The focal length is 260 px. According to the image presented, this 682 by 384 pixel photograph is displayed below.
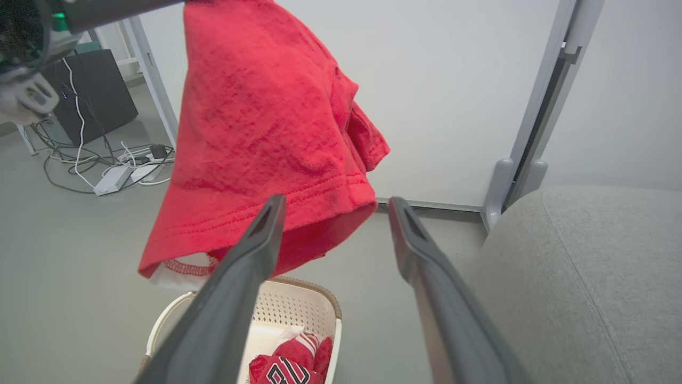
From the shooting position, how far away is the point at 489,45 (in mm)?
521

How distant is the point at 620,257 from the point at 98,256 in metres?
1.150

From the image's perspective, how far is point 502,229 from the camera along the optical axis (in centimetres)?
42.3

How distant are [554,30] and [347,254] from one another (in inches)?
26.67

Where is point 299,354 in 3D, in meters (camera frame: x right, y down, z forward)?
(-0.064, 0.268, 0.420)

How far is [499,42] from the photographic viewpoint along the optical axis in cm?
51.4

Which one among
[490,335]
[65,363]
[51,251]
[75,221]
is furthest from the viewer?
[75,221]

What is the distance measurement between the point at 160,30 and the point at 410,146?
712mm

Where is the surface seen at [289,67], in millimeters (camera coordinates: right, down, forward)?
(-23, -56, 119)

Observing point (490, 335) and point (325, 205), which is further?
point (325, 205)

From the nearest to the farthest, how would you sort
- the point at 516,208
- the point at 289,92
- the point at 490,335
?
the point at 490,335, the point at 289,92, the point at 516,208

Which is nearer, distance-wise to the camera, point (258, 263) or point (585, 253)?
point (258, 263)

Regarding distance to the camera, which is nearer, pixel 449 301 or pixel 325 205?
pixel 449 301

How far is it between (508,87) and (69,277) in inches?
48.76

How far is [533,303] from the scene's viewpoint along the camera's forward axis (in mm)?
295

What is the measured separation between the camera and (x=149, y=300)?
2.088 feet

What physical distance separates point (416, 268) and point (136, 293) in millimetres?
835

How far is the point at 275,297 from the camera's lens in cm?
51.6

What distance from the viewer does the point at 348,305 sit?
1.987ft

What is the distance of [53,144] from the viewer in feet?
4.594

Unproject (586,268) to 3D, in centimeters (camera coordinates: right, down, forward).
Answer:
(26.5, 8.4, 26.5)

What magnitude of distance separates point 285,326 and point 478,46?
71.0 centimetres

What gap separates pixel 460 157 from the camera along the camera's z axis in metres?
0.673
